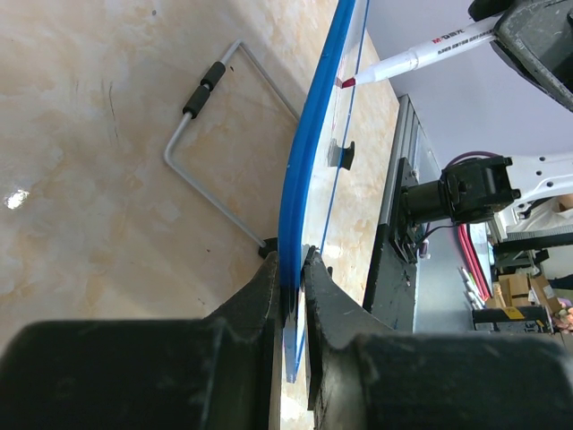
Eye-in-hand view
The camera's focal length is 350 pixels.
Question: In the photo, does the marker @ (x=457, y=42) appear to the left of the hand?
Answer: No

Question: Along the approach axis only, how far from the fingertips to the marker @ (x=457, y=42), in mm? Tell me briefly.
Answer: About 80 millimetres.

